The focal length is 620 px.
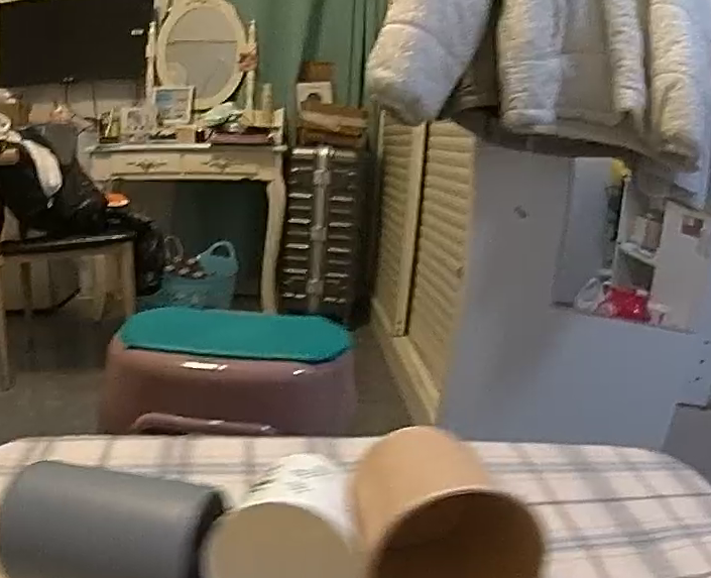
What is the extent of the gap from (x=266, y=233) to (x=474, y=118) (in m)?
1.375

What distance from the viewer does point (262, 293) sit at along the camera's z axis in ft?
8.181

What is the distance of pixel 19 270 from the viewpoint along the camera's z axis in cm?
204.4

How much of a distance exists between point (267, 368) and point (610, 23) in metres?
0.862

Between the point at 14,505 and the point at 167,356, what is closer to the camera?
the point at 14,505

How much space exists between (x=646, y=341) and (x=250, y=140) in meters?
1.542

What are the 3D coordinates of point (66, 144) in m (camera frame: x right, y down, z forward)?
(-1.191, -0.687, 2.437)

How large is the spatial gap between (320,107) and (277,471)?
2.246 m

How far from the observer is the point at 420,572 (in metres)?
0.308

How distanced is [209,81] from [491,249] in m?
1.742

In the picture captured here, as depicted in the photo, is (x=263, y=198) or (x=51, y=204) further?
(x=263, y=198)

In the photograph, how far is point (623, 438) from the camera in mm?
1391

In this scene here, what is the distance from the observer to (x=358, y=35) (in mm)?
2600

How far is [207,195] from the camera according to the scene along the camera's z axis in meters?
2.480

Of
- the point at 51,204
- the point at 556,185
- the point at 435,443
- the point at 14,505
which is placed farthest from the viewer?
the point at 51,204

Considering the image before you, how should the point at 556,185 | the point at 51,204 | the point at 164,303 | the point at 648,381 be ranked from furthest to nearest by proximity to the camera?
the point at 164,303 > the point at 51,204 > the point at 648,381 > the point at 556,185

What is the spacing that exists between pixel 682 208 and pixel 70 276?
2350 millimetres

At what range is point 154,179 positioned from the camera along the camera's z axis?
7.384 feet

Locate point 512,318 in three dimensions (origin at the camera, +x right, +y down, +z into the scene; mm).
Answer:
(330, 50, 1285)

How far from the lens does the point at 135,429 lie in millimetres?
724

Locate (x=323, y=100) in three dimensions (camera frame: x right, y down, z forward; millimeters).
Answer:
(-110, -793, 2510)

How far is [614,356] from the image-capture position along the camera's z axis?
1.333 m
